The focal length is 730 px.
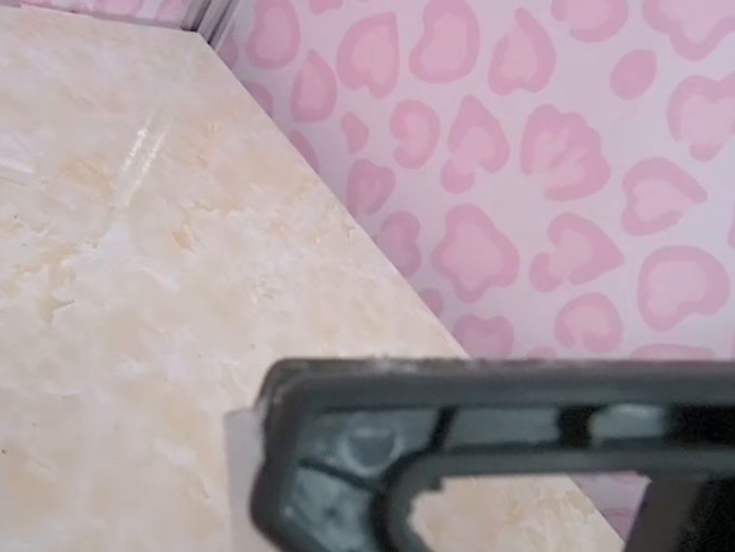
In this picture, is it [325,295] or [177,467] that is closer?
[177,467]

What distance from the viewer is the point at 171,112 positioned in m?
0.662

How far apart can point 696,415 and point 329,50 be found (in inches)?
29.84

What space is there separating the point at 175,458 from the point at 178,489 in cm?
1.9

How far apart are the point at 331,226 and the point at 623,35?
28.1 centimetres

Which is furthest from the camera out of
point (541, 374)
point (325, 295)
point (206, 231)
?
point (325, 295)

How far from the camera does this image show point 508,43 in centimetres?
71.3

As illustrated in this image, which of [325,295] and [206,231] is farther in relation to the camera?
[325,295]

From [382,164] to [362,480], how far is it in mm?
722

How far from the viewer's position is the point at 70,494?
1.114 ft

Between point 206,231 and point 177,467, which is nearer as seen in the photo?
point 177,467

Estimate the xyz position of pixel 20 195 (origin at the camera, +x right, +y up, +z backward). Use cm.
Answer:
(-22.4, 4.6, -46.7)

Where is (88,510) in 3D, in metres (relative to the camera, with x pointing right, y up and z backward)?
(-0.139, -0.109, -0.340)

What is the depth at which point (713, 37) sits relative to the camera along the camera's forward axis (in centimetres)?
63.7

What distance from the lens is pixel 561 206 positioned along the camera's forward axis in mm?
705

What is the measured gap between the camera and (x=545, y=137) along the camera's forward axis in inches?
27.77

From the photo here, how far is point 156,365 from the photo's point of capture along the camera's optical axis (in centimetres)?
43.9

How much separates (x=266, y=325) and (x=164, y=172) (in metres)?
0.150

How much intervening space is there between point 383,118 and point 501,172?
5.26 inches

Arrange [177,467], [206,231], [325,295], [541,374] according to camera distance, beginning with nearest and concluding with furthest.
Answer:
[541,374] → [177,467] → [206,231] → [325,295]

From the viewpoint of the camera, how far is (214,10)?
0.834 metres

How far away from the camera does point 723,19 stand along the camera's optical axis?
633mm

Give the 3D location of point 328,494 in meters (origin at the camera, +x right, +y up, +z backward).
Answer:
(-0.004, -0.021, -0.073)
